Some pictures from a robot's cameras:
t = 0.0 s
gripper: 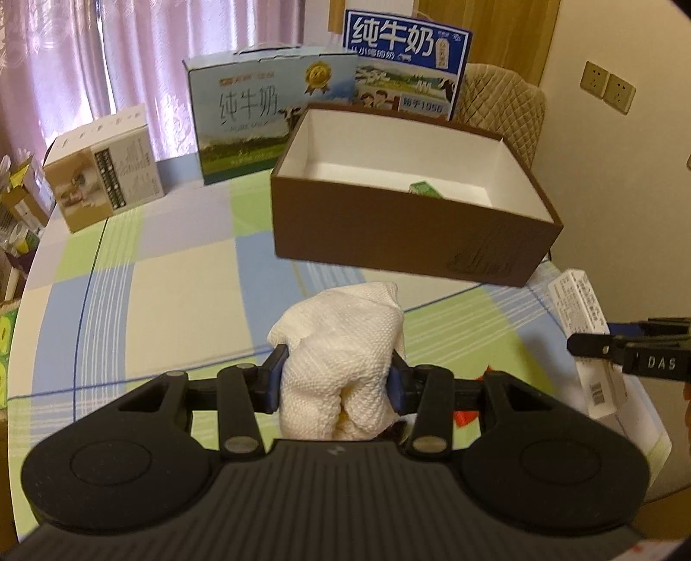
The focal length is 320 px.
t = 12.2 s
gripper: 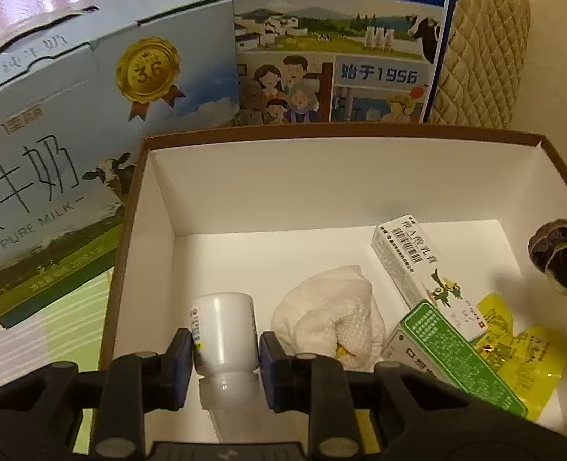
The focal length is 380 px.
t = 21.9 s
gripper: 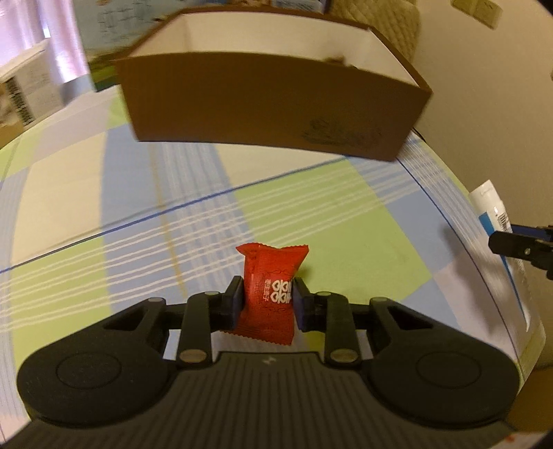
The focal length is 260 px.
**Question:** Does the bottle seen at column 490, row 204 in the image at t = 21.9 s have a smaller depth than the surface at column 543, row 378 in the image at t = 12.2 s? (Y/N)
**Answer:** Y.

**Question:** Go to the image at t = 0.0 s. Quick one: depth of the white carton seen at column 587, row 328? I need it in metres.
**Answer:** Approximately 0.195 m.

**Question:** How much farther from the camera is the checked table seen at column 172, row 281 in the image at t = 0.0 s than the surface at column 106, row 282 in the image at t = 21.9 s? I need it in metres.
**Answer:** 0.163 m.

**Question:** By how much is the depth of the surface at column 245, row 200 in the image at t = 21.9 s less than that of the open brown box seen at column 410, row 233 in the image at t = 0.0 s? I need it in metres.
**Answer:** 0.090 m.

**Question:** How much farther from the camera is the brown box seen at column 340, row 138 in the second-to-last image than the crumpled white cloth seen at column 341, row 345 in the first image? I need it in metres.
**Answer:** 0.147 m.

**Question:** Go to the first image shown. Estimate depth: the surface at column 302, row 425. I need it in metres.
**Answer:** Approximately 0.115 m.

